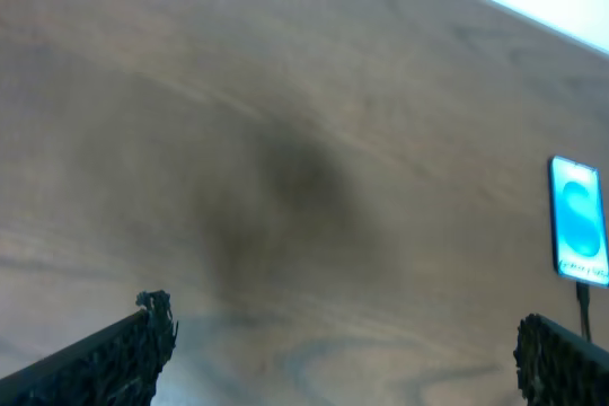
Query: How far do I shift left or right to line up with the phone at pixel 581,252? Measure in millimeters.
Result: 281 right
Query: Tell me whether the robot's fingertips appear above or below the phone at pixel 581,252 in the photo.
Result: below
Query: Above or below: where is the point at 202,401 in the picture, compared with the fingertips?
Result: below
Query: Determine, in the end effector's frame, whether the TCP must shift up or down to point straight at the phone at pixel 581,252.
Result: down
